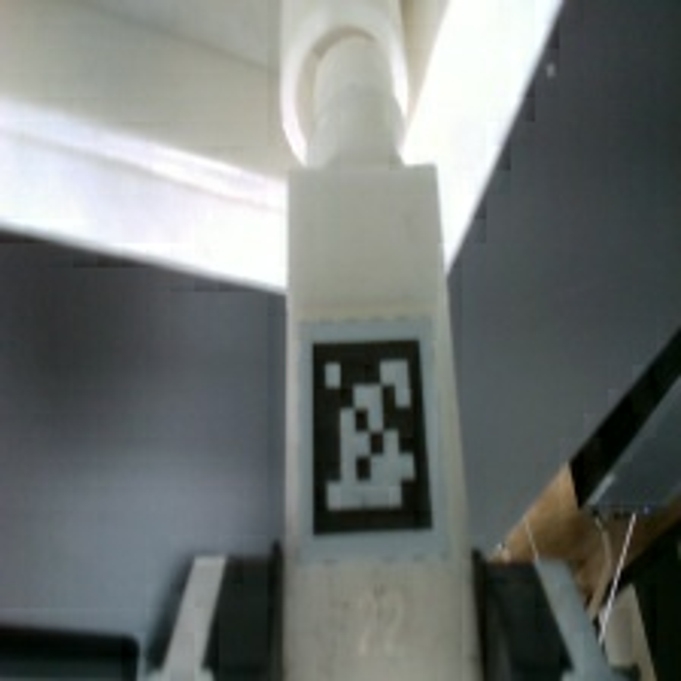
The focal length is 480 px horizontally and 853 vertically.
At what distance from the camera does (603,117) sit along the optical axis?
175 mm

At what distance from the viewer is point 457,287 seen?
215mm

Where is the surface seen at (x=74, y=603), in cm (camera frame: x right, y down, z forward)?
(-20.0, 11.2, 35.6)

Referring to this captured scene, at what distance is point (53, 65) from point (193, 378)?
11.7 centimetres

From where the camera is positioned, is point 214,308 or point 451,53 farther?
point 214,308

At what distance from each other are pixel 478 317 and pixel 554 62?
0.080 meters

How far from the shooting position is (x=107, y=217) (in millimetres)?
140

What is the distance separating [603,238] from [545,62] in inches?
2.68

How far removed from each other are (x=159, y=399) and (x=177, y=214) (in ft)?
0.373

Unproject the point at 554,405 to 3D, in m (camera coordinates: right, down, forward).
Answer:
(0.117, 0.022, 0.270)

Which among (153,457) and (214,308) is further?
(153,457)

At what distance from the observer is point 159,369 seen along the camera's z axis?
22.7 centimetres

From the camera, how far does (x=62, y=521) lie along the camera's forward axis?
29.3cm

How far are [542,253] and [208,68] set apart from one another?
144 millimetres

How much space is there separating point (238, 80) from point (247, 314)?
0.077 meters

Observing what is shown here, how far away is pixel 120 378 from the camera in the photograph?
22.8 cm

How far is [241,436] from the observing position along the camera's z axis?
261mm

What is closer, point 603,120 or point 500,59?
point 500,59

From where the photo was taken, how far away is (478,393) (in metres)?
0.258

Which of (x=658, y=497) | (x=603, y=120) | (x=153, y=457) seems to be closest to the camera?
(x=603, y=120)

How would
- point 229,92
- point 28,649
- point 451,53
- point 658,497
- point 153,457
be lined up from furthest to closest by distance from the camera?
1. point 658,497
2. point 28,649
3. point 153,457
4. point 229,92
5. point 451,53

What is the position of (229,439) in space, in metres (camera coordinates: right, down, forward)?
(-0.063, 0.032, 0.261)

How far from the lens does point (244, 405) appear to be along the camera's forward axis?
0.247 metres
